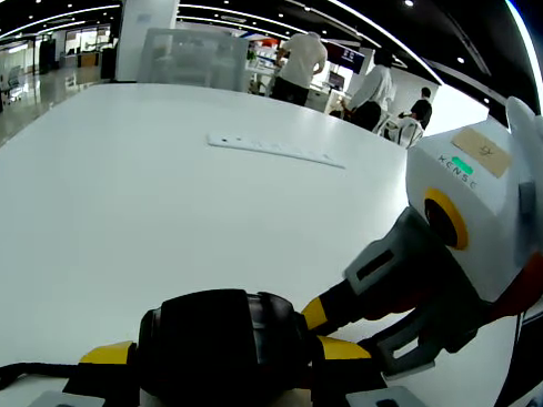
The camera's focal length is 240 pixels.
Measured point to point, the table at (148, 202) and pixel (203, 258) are 0.10 meters apart.
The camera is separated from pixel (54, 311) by 0.11 meters.
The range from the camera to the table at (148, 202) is 0.23 meters.
